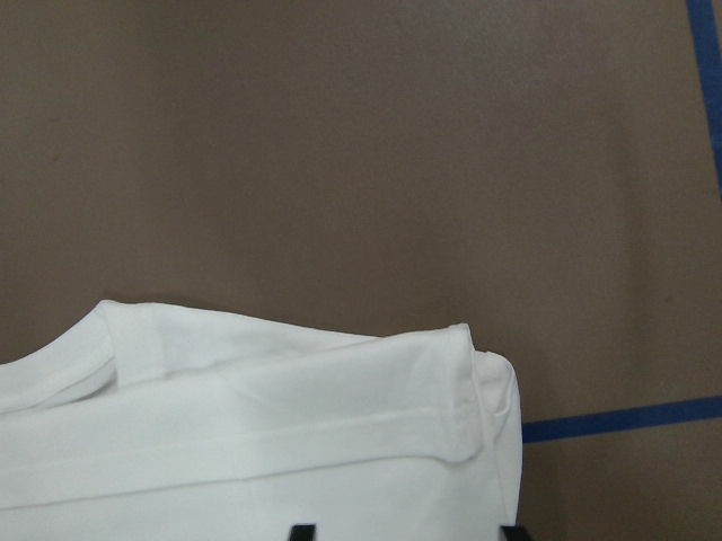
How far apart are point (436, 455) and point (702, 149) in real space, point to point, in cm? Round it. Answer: 18
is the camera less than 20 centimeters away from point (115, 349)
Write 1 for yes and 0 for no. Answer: 0
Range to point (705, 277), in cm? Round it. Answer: 23
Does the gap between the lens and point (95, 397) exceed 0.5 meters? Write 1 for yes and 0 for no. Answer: 0
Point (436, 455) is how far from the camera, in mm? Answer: 249
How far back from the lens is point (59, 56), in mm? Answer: 280
